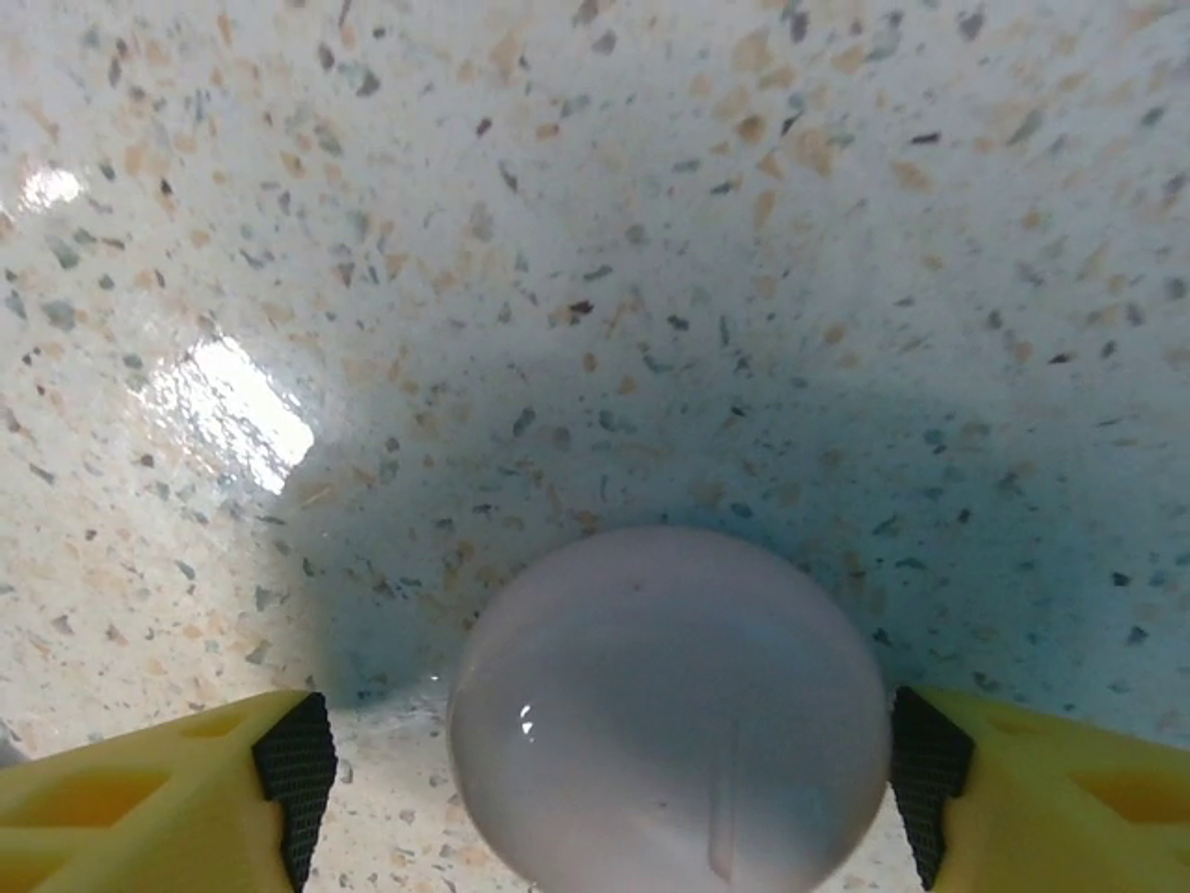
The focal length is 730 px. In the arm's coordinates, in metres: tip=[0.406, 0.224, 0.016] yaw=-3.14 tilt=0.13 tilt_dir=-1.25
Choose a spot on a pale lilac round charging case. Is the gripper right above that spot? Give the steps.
Pale lilac round charging case: at (672, 717)
Spot straight below the gripper: (608, 724)
Gap right in the picture ≈ 0.008 m
Gap up in the picture ≈ 0.012 m
Picture right, in the arm's axes = (cos(yaw), sin(yaw)) = (cos(-3.14), sin(-3.14)) = (-1.000, -0.002)
Picture up, in the arm's axes = (-sin(yaw), cos(yaw)) = (0.002, -1.000)
Move = gap right × picture right + gap up × picture up = 0.008 × (-1.000, -0.002) + 0.012 × (0.002, -1.000) = (-0.008, -0.012) m
Goal = tip + move = (0.406, 0.224) + (-0.008, -0.012) = (0.398, 0.212) m
Length of the move = √((-0.008)² + (-0.012)²) = 0.014 m
Lined up (within 0.02 m)? 0.014 < 0.02, so yes
